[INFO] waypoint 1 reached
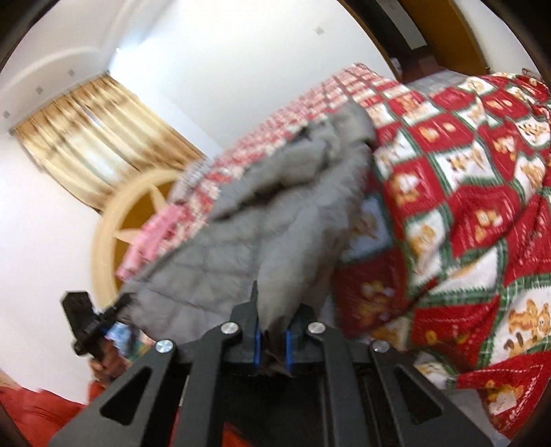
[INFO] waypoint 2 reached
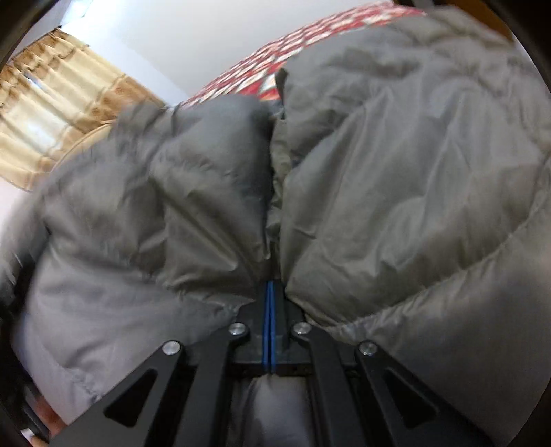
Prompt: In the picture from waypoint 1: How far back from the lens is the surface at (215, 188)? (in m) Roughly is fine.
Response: Around 1.0 metres.

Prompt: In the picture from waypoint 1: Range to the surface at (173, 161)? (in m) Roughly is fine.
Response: Around 2.1 metres.

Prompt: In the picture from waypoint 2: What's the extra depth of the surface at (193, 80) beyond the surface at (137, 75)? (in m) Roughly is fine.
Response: Around 0.4 metres.

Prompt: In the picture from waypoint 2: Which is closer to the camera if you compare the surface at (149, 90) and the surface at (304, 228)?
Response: The surface at (304, 228).

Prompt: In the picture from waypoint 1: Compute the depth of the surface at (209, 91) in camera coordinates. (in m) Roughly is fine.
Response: Around 2.1 metres.

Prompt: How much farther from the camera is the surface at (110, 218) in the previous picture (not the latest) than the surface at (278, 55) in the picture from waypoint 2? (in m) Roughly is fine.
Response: 1.1 metres.

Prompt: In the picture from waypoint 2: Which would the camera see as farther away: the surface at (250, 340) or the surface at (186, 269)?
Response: The surface at (186, 269).

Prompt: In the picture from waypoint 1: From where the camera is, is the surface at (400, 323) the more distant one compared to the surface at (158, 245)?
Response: No.

